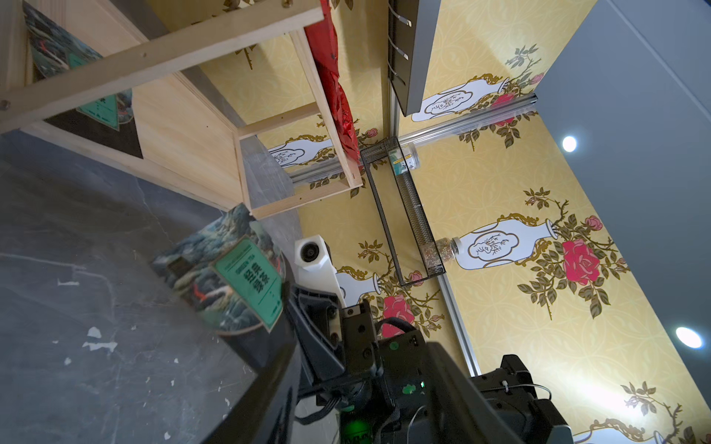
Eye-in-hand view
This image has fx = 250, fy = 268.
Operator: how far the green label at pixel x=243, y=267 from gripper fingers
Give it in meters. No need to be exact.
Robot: approx. 0.09 meters
